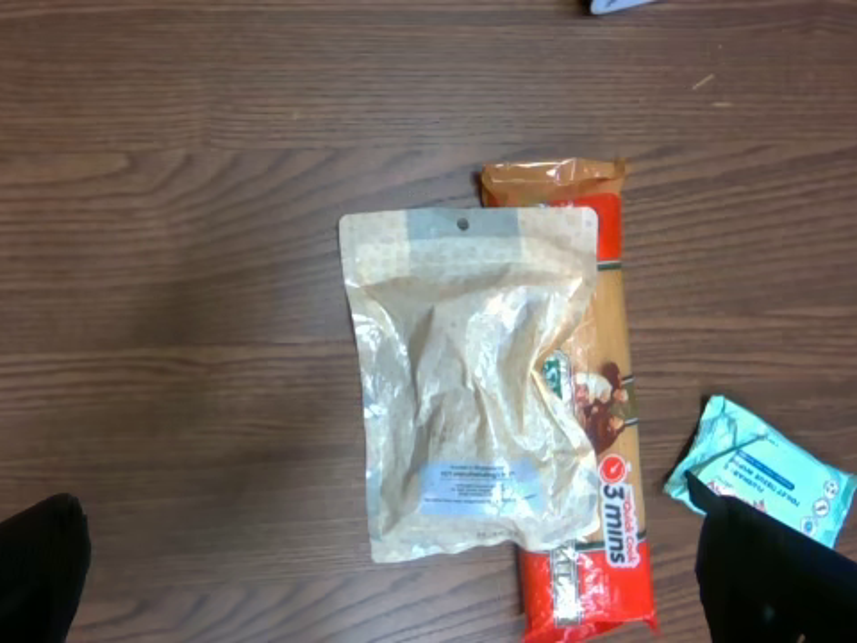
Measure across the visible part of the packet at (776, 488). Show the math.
True span ≈ 12.2 cm
Edge pixels: (693, 446), (843, 522)
Span in pixels = sqrt((843 - 693)^2 + (522 - 446)^2) = 168 px
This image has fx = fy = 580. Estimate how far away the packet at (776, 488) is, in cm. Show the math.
Depth = focal length * true span / span in pixels = 580 * 12.2 / 168 = 42.1 cm
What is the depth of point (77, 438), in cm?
36.5
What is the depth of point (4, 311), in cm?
35.7
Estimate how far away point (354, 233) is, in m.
0.377
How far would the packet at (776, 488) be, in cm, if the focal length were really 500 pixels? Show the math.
Depth = focal length * true span / span in pixels = 500 * 12.2 / 168 = 36.3 cm
